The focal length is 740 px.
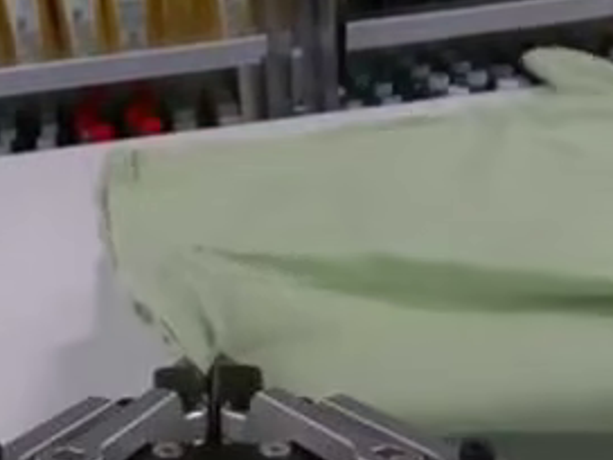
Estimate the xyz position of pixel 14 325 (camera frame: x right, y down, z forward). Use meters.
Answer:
(-0.143, 0.048, 0.347)

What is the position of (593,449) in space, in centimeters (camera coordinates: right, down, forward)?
(10.2, 8.0, 29.9)

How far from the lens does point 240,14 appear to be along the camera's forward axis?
1.043m

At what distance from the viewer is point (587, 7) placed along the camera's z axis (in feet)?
3.892

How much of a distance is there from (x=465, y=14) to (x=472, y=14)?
0.44 inches

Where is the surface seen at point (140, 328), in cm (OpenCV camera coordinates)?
(-8.0, 4.7, 35.0)

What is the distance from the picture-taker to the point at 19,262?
396 mm

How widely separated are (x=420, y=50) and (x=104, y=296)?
111.8cm

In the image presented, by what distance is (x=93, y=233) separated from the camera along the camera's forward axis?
423mm

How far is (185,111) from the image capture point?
48.00 inches

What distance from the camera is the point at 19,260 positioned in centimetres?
39.6

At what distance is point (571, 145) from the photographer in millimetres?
497

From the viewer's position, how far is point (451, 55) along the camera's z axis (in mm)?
1381

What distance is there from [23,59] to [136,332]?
0.762m

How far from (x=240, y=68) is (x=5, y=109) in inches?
16.65

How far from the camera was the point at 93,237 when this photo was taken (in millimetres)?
418
